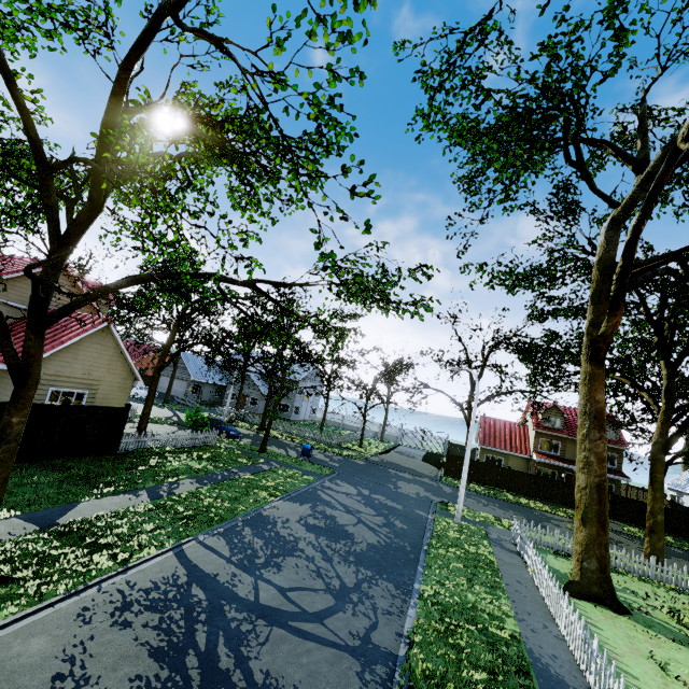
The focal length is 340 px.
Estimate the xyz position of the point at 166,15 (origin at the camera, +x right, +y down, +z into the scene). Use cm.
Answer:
(-273, -503, 527)

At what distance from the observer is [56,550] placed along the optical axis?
8.69 m

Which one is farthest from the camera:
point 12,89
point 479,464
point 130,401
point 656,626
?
point 130,401

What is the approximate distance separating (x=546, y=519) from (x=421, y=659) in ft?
72.4

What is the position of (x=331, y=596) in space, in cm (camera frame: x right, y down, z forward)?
(-37, 692, 944)

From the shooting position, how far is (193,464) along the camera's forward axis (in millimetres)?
18516

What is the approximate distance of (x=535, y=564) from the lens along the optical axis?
43.7ft

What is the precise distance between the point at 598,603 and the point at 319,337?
31.4m

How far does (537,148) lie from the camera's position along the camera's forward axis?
17406 millimetres

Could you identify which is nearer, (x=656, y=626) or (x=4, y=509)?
(x=4, y=509)

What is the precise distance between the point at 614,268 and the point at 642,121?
9006 millimetres

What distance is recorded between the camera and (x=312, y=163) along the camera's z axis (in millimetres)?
5328

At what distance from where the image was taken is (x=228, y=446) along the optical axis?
83.6 feet

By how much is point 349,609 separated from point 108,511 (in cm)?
827

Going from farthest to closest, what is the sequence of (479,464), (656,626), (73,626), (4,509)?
1. (479,464)
2. (656,626)
3. (4,509)
4. (73,626)

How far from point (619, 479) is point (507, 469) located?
10.5m

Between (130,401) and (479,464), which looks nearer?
(479,464)

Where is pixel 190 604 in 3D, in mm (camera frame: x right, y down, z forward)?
(-3554, 5981, 7926)

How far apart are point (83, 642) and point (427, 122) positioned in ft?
68.7

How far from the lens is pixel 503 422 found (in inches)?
1624

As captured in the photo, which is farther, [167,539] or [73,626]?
[167,539]

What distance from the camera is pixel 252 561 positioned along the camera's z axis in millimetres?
10383

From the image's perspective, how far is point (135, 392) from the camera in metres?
41.9
